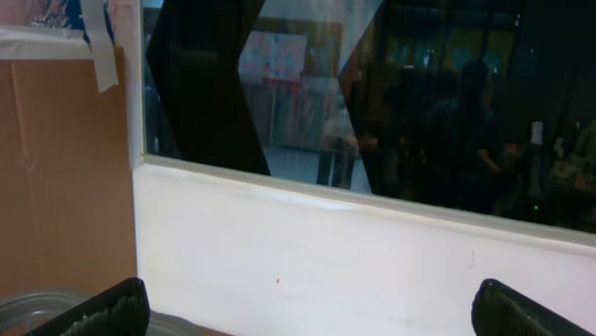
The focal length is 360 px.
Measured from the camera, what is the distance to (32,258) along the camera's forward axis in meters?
0.59

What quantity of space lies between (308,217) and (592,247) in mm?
492

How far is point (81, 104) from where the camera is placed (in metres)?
0.63

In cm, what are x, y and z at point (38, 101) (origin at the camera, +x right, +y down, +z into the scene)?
(-39.8, -10.2, 55.6)

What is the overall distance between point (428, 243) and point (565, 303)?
254mm

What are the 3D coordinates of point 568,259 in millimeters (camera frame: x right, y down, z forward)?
(462, 155, 591)

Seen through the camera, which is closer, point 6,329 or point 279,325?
point 6,329

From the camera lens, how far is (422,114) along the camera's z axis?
0.63m

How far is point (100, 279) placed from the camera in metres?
0.74

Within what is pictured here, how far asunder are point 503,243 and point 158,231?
0.71m

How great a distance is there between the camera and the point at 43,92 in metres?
0.56

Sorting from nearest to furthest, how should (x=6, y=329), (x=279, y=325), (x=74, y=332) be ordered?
(x=74, y=332), (x=6, y=329), (x=279, y=325)

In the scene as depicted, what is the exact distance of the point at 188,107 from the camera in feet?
2.50

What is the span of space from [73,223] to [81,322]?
2.272ft

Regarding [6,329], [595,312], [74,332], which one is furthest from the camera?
[595,312]

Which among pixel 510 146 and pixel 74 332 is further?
pixel 510 146

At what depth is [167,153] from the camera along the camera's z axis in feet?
2.63

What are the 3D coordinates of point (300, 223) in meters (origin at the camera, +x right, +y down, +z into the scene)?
(0.006, 0.111, 0.713)

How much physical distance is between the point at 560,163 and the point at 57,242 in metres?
0.87

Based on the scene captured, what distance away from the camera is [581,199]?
59.2 centimetres

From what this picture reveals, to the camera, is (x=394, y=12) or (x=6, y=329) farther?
(x=394, y=12)

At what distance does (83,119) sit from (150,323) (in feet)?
1.26

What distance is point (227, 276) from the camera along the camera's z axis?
2.598 ft
